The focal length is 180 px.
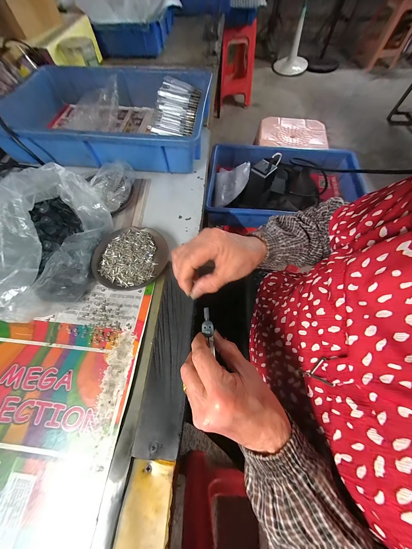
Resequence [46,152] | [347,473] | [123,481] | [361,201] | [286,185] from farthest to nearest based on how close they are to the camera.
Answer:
[286,185], [46,152], [361,201], [123,481], [347,473]

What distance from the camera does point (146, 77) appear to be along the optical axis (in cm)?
43.9

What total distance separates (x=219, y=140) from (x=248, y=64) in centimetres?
104.8

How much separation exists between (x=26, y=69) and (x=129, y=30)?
1.452 ft

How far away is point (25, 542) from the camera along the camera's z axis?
166 mm

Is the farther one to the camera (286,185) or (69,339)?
(286,185)

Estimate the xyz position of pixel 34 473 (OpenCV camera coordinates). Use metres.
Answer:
(-0.180, 0.208, 0.186)

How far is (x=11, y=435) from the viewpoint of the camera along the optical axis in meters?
0.199

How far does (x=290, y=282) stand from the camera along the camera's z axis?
371 millimetres

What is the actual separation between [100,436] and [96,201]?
12.93 inches

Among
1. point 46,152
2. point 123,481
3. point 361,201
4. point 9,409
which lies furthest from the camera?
point 46,152

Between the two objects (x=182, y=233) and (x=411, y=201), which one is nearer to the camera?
(x=411, y=201)

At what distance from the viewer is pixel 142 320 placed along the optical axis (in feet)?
0.822

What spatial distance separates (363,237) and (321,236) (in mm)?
86

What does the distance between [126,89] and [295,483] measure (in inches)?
31.09

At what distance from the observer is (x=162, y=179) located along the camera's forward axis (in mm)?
378

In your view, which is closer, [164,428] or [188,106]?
[164,428]

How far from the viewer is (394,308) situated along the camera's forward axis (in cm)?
16.8

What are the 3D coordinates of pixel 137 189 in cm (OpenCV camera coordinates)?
(-14.1, -17.4, 36.3)

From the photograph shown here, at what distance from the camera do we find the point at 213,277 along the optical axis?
0.667 feet

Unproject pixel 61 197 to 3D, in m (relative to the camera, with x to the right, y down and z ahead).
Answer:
(-0.247, -0.132, 0.303)

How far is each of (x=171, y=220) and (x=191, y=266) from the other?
17.8 centimetres

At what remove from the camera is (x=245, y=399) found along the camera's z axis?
15.0cm
